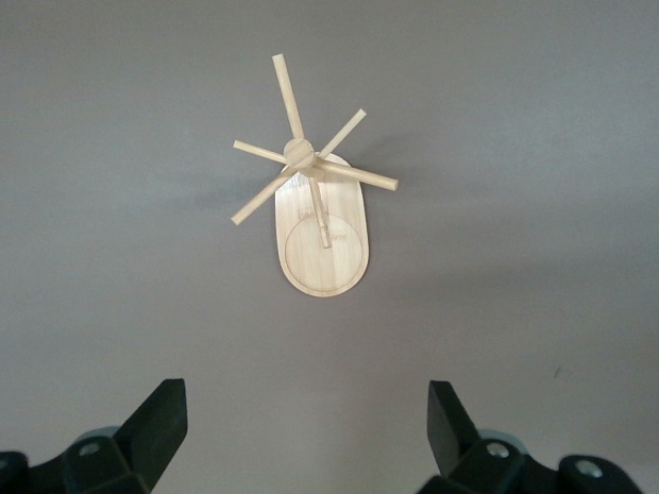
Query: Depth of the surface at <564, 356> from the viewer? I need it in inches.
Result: About 25.6 in
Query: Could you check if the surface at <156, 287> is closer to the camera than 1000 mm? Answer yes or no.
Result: Yes
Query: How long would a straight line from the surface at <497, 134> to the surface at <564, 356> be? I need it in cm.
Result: About 36.8 cm
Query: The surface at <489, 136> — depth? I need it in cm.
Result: About 61.5 cm
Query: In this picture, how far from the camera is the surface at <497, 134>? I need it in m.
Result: About 0.615 m
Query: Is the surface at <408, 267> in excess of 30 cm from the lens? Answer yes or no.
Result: Yes
